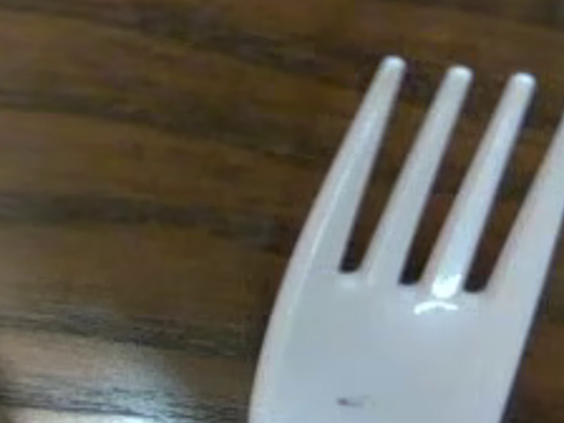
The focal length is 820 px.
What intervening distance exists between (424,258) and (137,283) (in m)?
0.030

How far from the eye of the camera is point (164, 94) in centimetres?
7.9

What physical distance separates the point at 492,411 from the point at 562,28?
0.137 feet

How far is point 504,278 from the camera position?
8.5cm

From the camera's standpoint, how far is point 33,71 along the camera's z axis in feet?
0.258

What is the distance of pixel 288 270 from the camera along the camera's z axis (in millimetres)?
85

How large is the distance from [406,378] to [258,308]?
18 millimetres

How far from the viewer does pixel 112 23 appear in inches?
3.03

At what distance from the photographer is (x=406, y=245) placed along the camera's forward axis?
0.083 m

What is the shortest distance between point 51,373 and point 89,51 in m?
0.036

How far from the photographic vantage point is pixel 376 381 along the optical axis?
0.291ft

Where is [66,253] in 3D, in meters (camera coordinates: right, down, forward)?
(-0.022, 0.004, 0.085)

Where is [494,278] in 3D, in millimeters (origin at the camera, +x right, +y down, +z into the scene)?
(22, 7, 85)

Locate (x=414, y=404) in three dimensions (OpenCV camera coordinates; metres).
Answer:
(0.015, 0.021, 0.090)

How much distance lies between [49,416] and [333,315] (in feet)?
0.113

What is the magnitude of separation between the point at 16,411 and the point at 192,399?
0.020 m

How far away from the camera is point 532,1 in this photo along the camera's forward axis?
0.076 metres

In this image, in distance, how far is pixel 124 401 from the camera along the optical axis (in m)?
0.091
